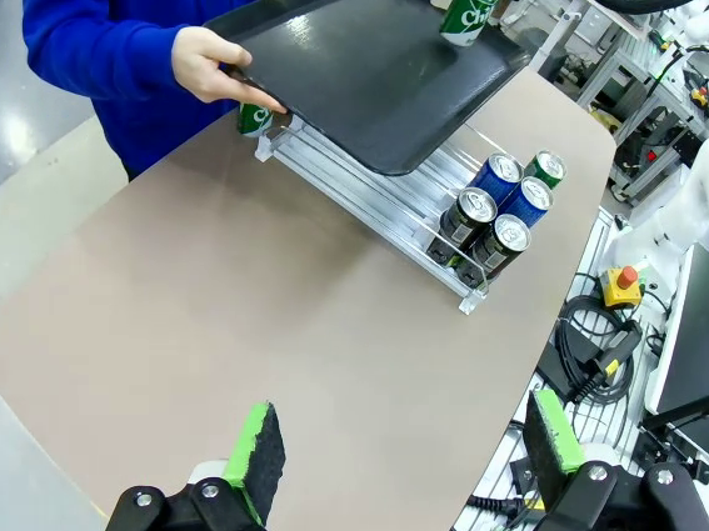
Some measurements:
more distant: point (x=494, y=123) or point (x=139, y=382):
point (x=494, y=123)
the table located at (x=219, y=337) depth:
499 mm
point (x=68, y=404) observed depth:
415 mm
